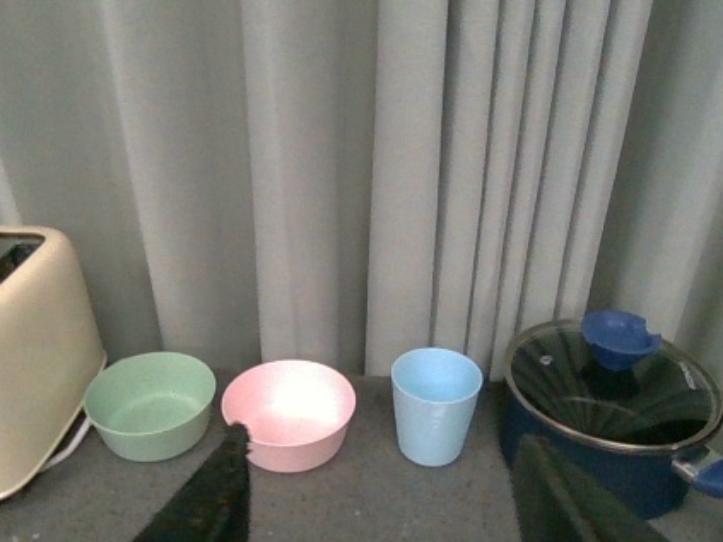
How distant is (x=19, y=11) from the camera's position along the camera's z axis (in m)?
0.565

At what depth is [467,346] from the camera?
0.684 m

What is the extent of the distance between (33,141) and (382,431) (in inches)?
16.56

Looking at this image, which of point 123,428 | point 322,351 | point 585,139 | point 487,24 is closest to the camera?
point 487,24

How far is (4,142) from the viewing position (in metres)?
0.596

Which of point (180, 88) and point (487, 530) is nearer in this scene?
point (487, 530)

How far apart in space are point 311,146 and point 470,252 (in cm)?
17.1

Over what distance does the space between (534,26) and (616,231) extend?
216mm

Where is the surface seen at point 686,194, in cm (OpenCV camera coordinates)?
(27.1, -6.4, 59.0)

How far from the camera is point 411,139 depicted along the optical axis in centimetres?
56.3

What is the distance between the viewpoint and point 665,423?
52.3cm

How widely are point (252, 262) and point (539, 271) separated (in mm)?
273

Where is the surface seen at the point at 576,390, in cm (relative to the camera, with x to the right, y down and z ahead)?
(17.2, 9.7, 55.4)

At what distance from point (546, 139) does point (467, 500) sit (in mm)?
304

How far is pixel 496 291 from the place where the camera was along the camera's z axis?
648 mm

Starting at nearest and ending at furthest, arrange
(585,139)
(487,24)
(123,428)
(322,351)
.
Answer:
(487,24) → (585,139) → (123,428) → (322,351)

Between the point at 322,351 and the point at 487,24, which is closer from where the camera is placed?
the point at 487,24

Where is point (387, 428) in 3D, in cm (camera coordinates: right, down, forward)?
(2.4, 14.8, 63.8)

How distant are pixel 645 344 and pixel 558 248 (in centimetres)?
11.8

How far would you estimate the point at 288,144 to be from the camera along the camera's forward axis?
57.2 cm

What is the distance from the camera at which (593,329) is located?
0.557 metres

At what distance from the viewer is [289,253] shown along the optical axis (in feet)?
2.054
